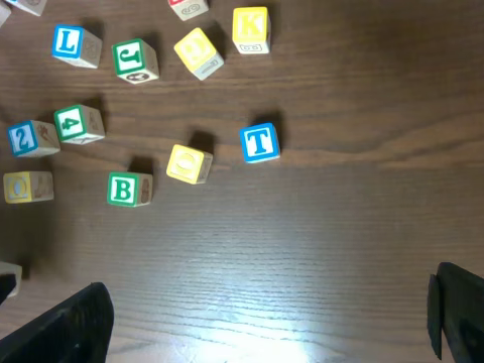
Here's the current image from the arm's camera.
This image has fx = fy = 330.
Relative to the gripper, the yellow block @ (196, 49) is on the left.
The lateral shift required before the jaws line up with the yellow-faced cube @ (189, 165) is 6.7cm left.
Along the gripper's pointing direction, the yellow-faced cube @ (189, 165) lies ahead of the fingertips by 20.4cm.
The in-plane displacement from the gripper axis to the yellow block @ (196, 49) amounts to 6.0cm left and 5.6cm up.
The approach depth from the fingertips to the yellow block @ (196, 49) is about 24.3cm.
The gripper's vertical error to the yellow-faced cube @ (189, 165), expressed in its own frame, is 4.1cm down.
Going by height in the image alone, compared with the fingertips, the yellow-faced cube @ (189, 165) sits higher.
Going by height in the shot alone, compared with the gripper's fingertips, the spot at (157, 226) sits higher.
